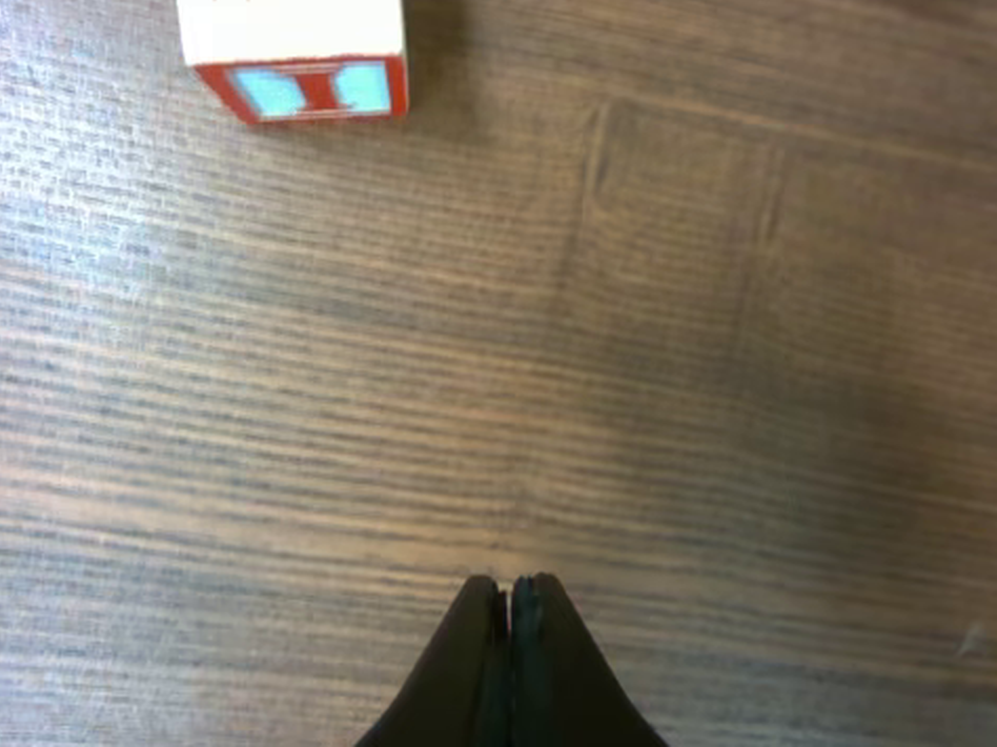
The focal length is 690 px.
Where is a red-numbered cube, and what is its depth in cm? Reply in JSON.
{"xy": [297, 51], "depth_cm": 9.5}
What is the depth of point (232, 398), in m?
0.124
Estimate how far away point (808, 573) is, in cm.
14.1
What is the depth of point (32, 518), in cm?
12.0
